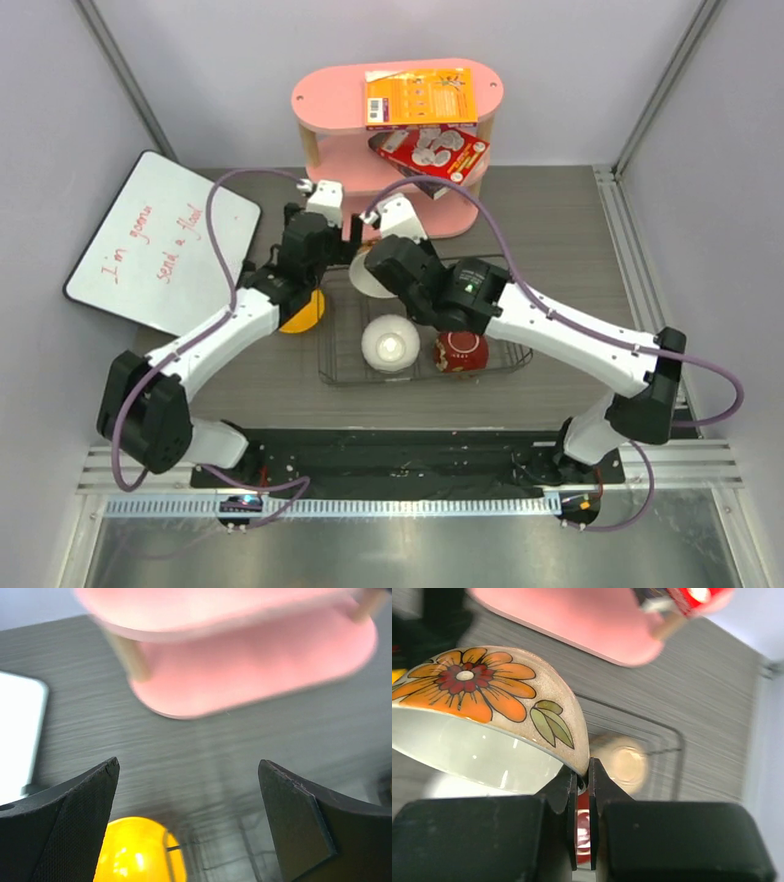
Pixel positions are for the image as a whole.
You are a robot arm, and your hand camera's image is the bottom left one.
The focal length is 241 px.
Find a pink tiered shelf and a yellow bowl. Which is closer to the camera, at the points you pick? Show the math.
Pink tiered shelf: pixel (245, 649), depth: about 37.4 cm
Yellow bowl: pixel (135, 851), depth: about 30.8 cm
Depths: 30.8 < 37.4
Answer: yellow bowl
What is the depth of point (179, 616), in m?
0.20
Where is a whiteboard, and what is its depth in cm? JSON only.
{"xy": [18, 735], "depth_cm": 34.6}
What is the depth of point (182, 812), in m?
0.33
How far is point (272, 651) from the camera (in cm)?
37.1
